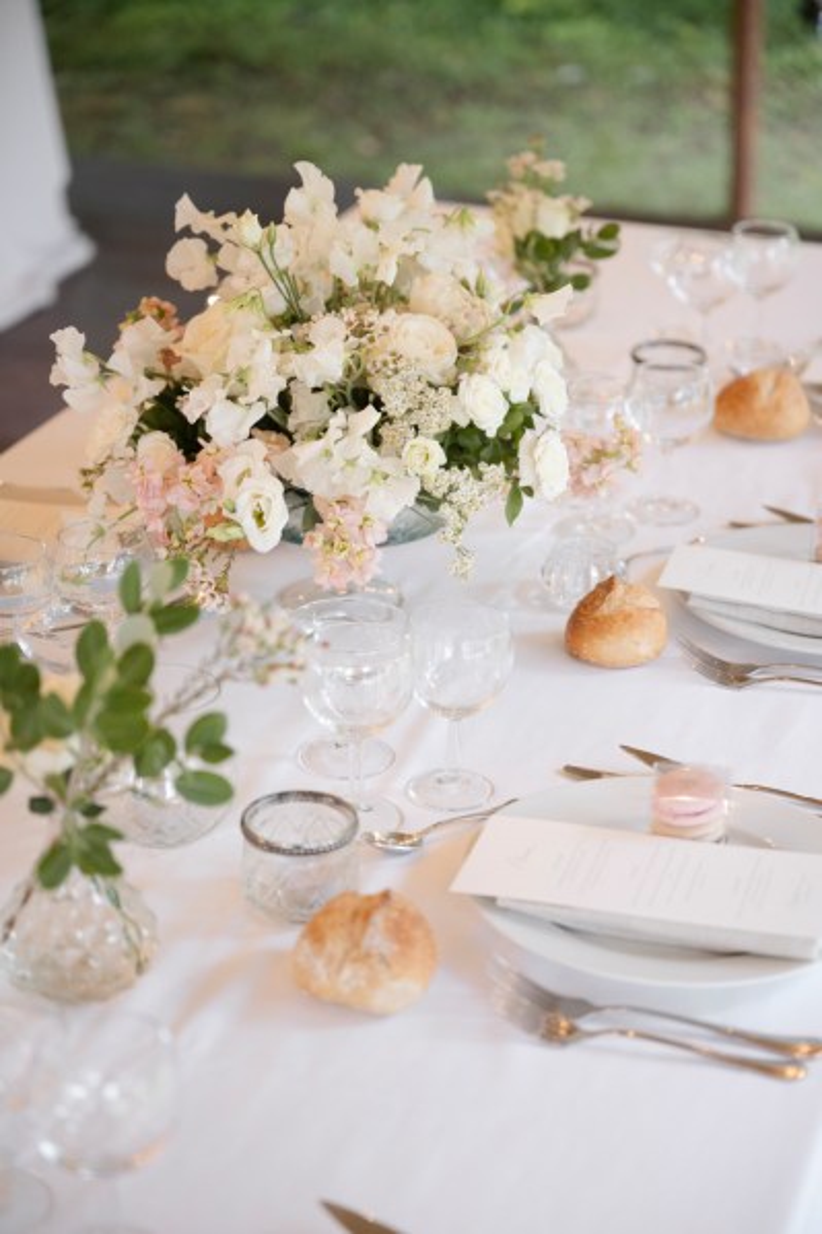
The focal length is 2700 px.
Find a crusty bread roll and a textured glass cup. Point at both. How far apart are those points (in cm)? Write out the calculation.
Crusty bread roll: at (365, 952), depth: about 155.4 cm
Textured glass cup: at (297, 851), depth: about 162.2 cm
Offset in the image plane: about 6.7 cm
Depth offset = 162.2 - 155.4 = 6.8 cm
Distance = sqrt(offset in the image plane^2 + depth offset^2) = sqrt(6.7^2 + 6.8^2) = 9.5 cm
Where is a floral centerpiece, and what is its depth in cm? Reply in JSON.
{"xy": [324, 382], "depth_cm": 187.5}
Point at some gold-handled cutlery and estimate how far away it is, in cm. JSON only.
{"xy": [575, 1033], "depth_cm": 154.5}
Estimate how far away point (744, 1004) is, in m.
1.57
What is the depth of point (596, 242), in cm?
250.3
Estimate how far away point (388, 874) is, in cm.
169.4
